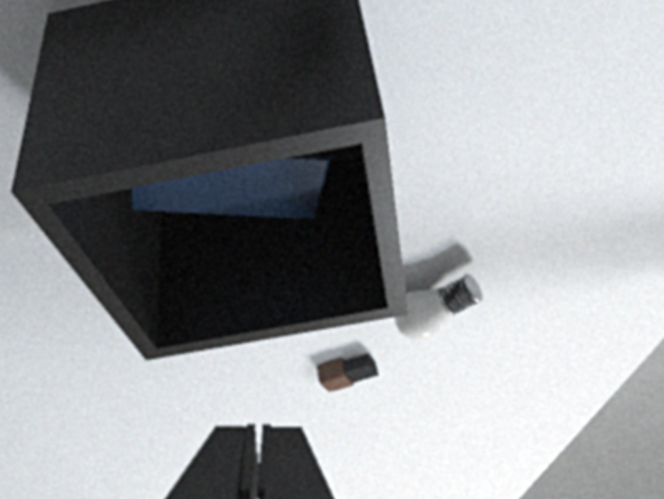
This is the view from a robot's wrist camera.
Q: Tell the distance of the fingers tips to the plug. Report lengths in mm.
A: Distance is 296 millimetres.
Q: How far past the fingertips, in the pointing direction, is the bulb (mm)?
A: Looks like 195 millimetres.
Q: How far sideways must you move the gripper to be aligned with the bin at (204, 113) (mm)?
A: Should be 20 millimetres to the left.
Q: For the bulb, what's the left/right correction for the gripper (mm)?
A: Just about 71 millimetres to the right.
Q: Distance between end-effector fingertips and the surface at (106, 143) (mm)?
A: roughly 102 millimetres
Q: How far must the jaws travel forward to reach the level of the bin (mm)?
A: 94 millimetres in the pointing direction.
